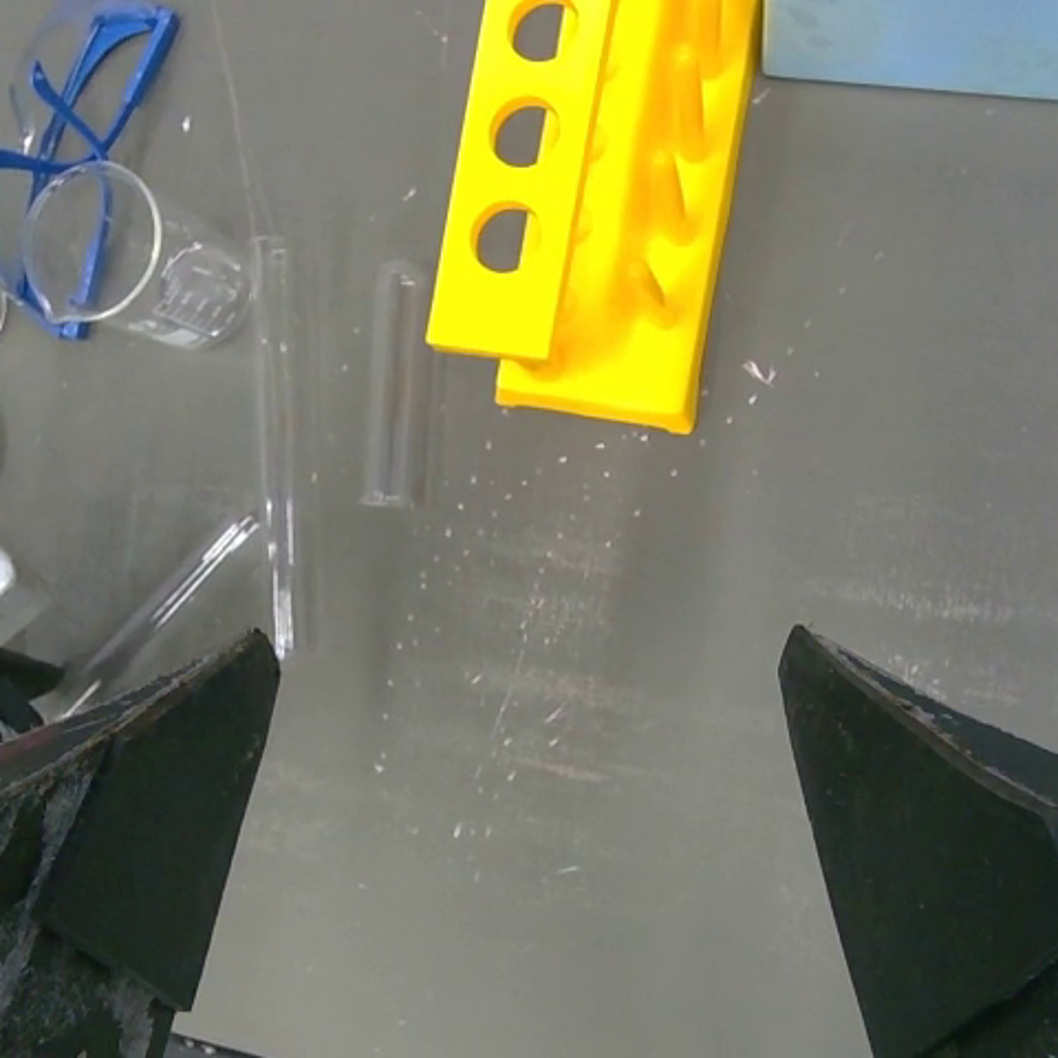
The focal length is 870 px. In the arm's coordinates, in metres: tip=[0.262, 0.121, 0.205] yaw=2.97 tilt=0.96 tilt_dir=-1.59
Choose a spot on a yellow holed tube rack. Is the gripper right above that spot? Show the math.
Yellow holed tube rack: pixel (605, 197)
Spot straight below the gripper: (640, 621)
Error right in the picture: about -0.001 m
Error up in the picture: about 0.129 m
Picture right, in the arm's axes = (cos(yaw), sin(yaw)) = (cos(2.97), sin(2.97)) = (-0.985, 0.171)
Picture up, in the arm's axes = (-sin(yaw), cos(yaw)) = (-0.171, -0.985)
Move = error right * picture right + error up * picture up = -0.001 * (-0.985, 0.171) + 0.129 * (-0.171, -0.985) = (-0.021, -0.127) m
New position = tip + move = (0.262, 0.121) + (-0.021, -0.127) = (0.241, -0.006) m
Length of the move = sqrt((-0.021)^2 + (-0.127)^2) = 0.129 m
Lined up (within 0.02 m)? 0.129 >= 0.02, so no
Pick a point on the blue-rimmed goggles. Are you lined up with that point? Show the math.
Blue-rimmed goggles: pixel (76, 133)
Spot straight below the gripper: (640, 621)
Error right in the picture: about -0.257 m
Error up in the picture: about 0.220 m
Picture right, in the arm's axes = (cos(yaw), sin(yaw)) = (cos(2.97), sin(2.97)) = (-0.985, 0.171)
Picture up, in the arm's axes = (-sin(yaw), cos(yaw)) = (-0.171, -0.985)
Move = error right * picture right + error up * picture up = -0.257 * (-0.985, 0.171) + 0.220 * (-0.171, -0.985) = (0.216, -0.261) m
New position = tip + move = (0.262, 0.121) + (0.216, -0.261) = (0.478, -0.140) m
Length of the move = sqrt(0.216^2 + (-0.261)^2) = 0.339 m
Lined up (within 0.02 m)? 0.339 >= 0.02, so no
